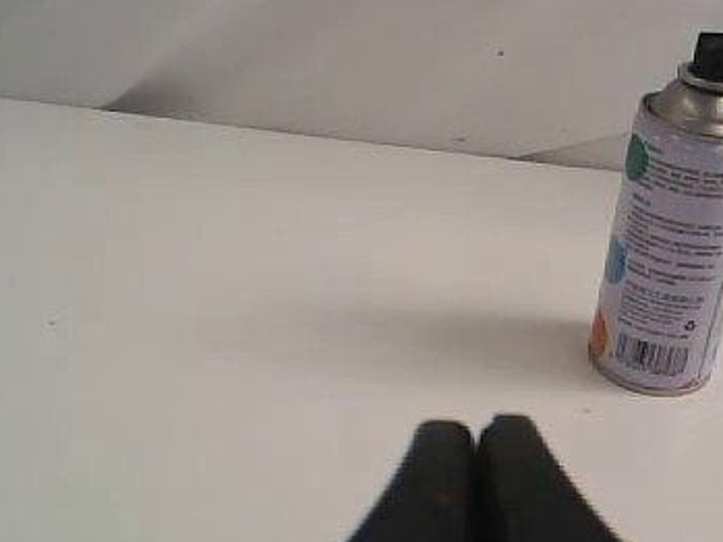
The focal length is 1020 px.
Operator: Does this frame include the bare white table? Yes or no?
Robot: yes
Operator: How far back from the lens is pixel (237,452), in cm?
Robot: Close to 42.4 cm.
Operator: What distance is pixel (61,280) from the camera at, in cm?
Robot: I'd say 53.6 cm.
